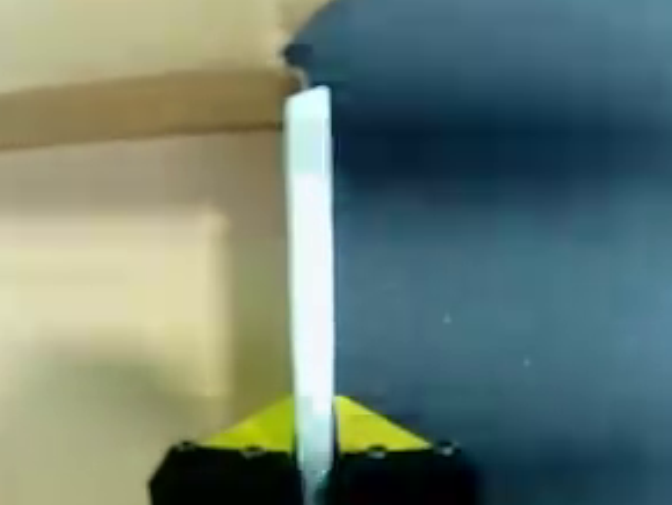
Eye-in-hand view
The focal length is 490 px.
Question: From where the camera sits, does pixel (244, 448) lie nearer than pixel (191, 135)? Answer yes or no.
Answer: yes

Question: How far away does the side wall near (311, 246) sit from the point where this was shot? Measure in mm. Digits only.
Answer: 75

Question: What distance separates pixel (121, 452) from the camera? Measure in mm. Digits only.
Answer: 113

Question: Depth reading at pixel (543, 476)? Measure in mm. Digits only.
Answer: 119

Question: What depth does the camera see pixel (626, 408) at? Measure in mm. Digits only.
Answer: 118

Question: Pixel (626, 408) is how far from the side wall near (311, 246)? Measure in mm. Digits only.
Answer: 109

Question: distance camera pixel (568, 59)
Measure in mm. Digits only.
Answer: 103

